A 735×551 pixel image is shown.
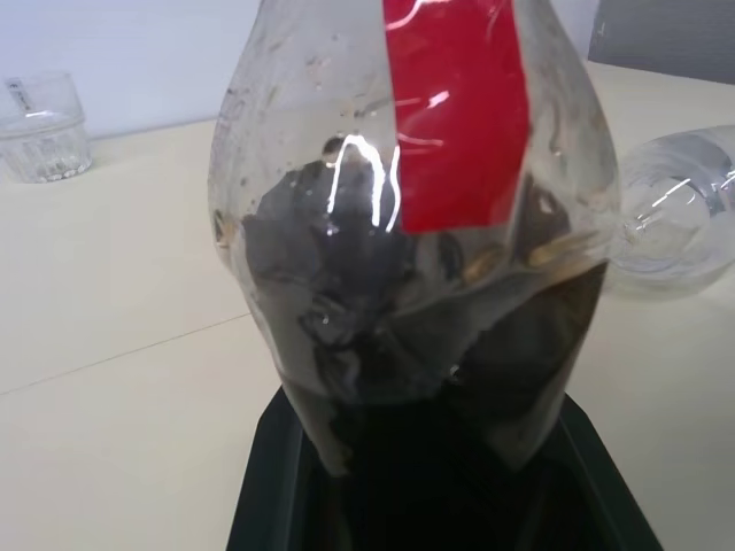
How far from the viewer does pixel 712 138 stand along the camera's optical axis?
0.668ft

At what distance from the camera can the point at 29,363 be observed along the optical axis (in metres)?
0.205

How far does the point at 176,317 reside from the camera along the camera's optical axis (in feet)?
0.747

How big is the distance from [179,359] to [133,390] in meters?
0.022

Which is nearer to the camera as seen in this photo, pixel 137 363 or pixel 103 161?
pixel 137 363

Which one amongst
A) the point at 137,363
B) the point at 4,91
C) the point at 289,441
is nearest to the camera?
the point at 289,441

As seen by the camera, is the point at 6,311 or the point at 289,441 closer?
the point at 289,441

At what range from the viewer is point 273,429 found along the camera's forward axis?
69 mm

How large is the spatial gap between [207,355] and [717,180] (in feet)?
0.810

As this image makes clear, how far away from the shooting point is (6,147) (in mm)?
376

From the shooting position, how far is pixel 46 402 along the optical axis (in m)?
0.185

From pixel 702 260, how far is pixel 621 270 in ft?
0.123

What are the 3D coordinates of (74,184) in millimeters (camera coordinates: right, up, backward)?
(-259, 82, -390)

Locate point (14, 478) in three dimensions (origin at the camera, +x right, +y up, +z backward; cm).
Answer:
(-12.5, -7.0, -15.7)

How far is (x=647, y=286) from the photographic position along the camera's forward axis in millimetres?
226

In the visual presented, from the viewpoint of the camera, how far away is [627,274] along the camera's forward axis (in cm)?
23.2

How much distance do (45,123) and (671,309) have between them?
48.5cm

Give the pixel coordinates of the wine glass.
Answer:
[678,207]
